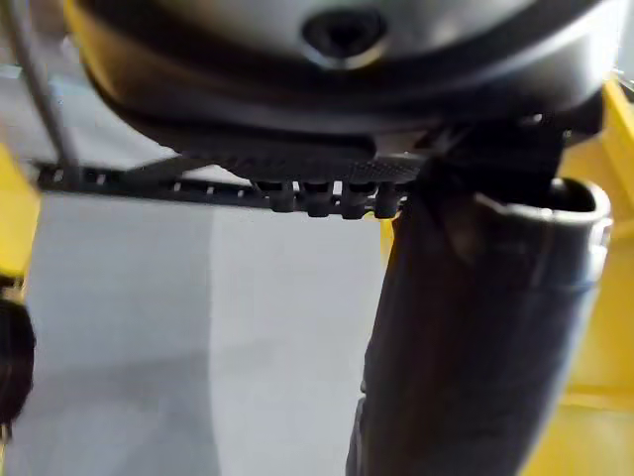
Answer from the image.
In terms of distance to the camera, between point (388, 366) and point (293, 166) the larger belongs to point (388, 366).
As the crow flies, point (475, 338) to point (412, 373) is 1.8 cm.
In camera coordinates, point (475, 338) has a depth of 6.3 cm.
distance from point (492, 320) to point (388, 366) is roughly 3.0 cm
